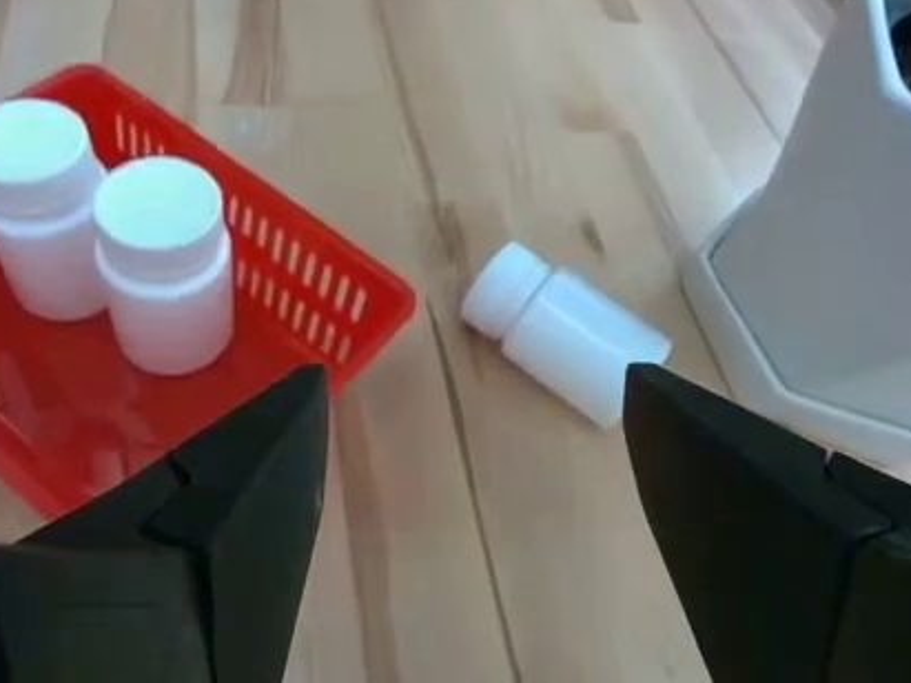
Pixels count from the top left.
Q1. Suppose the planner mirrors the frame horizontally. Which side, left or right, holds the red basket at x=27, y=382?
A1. Right.

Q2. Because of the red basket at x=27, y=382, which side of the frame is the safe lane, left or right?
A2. Right.

